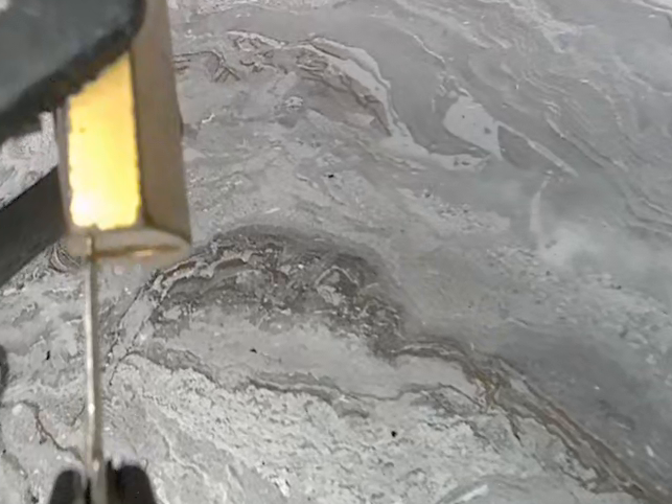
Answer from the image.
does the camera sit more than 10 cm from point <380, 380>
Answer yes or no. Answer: yes
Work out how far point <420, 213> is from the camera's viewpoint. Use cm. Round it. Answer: 35 cm
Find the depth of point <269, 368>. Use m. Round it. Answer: 0.32 m
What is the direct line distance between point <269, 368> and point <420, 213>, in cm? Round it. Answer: 10 cm
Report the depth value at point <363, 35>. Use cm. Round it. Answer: 41 cm
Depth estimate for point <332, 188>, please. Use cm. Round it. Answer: 36 cm
